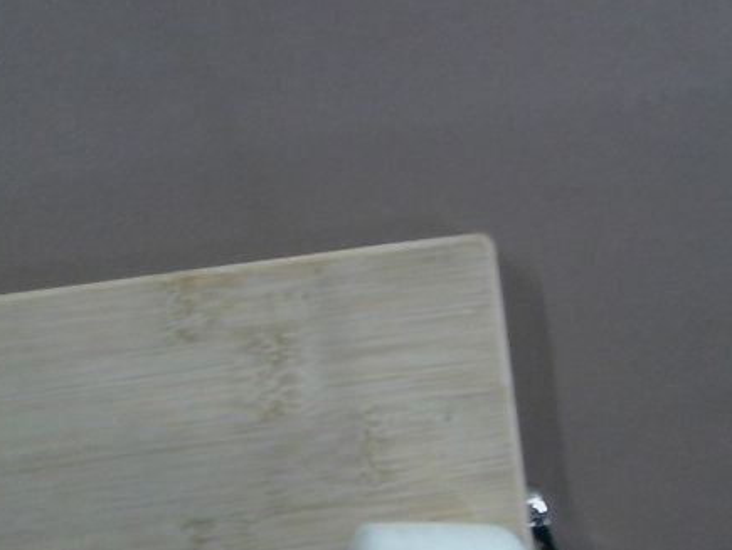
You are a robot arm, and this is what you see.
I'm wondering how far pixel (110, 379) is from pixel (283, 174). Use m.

0.064 metres.

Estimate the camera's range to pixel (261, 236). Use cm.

19.4 centimetres.

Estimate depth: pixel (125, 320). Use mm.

174 millimetres.

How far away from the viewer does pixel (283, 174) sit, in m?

0.195 metres.

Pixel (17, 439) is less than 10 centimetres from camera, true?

No.

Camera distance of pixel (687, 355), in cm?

19.1 centimetres.

